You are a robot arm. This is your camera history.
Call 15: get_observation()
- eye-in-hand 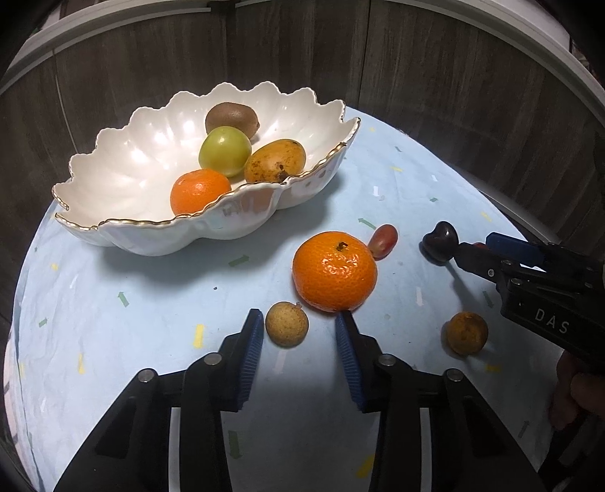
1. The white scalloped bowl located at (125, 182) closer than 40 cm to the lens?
Yes
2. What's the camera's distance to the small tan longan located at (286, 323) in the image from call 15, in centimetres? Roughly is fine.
Around 11 cm
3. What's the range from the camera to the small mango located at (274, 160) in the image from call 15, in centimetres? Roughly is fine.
Around 16 cm
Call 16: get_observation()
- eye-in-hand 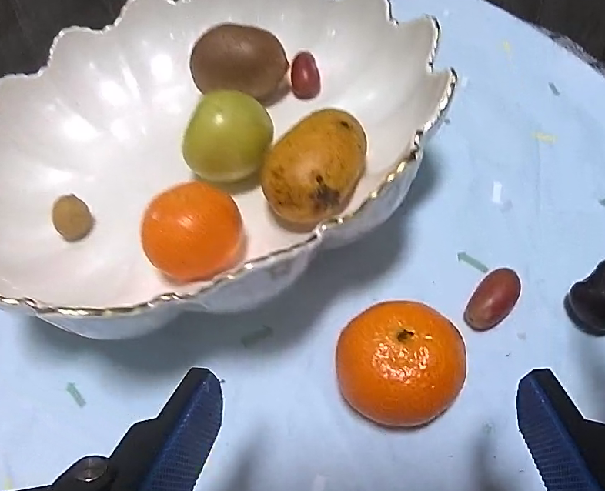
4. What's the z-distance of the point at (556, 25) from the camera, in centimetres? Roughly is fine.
Around 39 cm
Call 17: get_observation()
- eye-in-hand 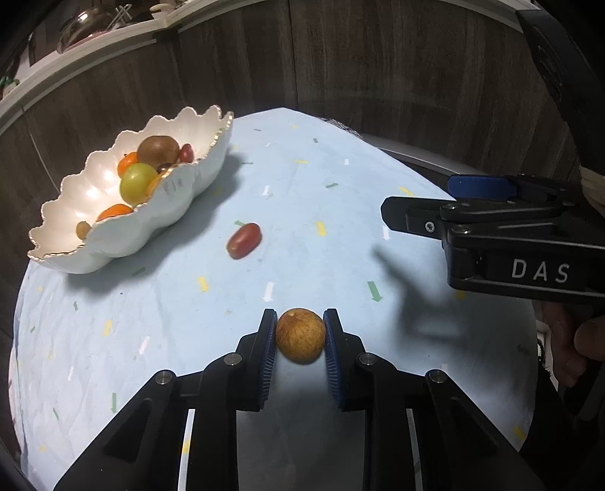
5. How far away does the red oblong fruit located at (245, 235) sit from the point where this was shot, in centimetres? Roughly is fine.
Around 16 cm
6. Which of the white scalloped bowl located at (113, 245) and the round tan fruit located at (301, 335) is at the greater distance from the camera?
The white scalloped bowl
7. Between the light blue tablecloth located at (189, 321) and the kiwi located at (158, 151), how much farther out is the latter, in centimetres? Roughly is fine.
Around 10 cm
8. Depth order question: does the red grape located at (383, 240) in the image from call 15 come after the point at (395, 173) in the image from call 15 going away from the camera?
No
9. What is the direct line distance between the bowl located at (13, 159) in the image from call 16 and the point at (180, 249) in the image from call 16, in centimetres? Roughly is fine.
Around 16 cm
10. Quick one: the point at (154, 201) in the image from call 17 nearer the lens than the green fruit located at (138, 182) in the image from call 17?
Yes
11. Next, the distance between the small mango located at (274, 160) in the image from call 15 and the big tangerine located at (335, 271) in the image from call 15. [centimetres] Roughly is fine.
Around 10 cm
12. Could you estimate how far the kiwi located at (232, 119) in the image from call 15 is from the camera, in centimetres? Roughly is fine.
Around 21 cm
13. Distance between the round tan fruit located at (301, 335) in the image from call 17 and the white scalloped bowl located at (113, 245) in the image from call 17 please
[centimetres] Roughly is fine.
Around 14 cm
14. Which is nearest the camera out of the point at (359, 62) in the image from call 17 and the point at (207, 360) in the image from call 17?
The point at (207, 360) in the image from call 17
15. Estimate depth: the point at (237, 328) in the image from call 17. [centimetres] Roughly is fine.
Around 13 cm
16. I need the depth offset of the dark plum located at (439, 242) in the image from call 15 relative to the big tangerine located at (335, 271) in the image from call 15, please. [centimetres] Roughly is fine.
Around 3 cm
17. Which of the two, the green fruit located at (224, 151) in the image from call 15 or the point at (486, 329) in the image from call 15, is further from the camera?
The green fruit located at (224, 151) in the image from call 15
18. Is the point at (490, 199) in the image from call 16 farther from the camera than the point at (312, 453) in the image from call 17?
Yes
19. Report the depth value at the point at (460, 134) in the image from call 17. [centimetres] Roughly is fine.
Around 29 cm
